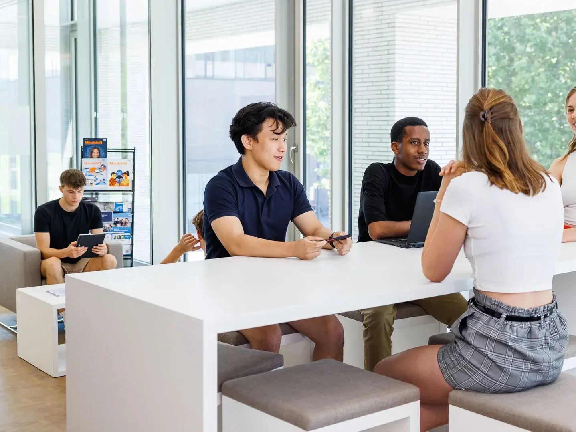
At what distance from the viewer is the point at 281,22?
19.7 feet

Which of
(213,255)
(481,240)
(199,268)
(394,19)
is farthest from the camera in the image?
(394,19)

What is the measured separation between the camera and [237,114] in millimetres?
3006

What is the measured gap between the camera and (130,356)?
6.64ft

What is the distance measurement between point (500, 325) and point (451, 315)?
3.54ft

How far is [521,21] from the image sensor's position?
4112 millimetres

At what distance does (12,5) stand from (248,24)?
6.30 feet

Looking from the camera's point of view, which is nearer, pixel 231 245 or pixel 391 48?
pixel 231 245

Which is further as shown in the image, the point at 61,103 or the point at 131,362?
the point at 61,103

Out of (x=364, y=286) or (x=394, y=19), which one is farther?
(x=394, y=19)

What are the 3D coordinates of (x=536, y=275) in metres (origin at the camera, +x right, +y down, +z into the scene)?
(0.72, 0.17, 2.09)

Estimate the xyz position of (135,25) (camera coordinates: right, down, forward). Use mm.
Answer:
(-1376, -1717, 6653)

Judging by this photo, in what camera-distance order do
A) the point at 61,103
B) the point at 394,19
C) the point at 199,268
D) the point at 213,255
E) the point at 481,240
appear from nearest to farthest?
the point at 481,240
the point at 199,268
the point at 213,255
the point at 394,19
the point at 61,103

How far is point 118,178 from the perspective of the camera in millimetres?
6154

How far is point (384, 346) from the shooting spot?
3.05 meters

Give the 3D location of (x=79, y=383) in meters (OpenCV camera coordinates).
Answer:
(-0.64, 0.52, 2.29)

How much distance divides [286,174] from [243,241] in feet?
1.89

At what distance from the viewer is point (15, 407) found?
11.6 ft

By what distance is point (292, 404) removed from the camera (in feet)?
6.14

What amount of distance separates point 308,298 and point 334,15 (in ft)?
12.6

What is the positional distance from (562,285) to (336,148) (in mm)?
2713

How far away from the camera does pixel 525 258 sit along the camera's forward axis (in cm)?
207

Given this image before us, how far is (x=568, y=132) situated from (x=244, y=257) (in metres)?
2.15
